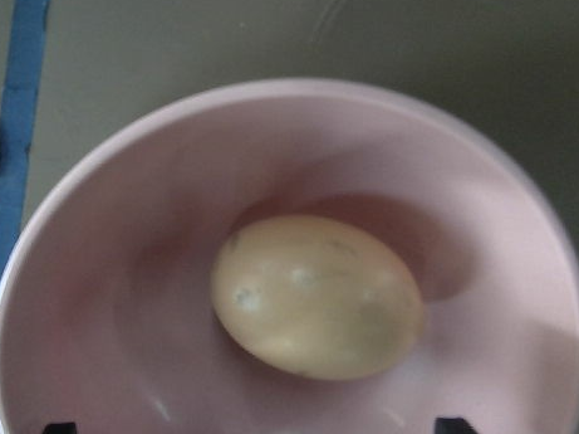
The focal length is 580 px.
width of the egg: 5.6 centimeters
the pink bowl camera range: 16.8 centimeters
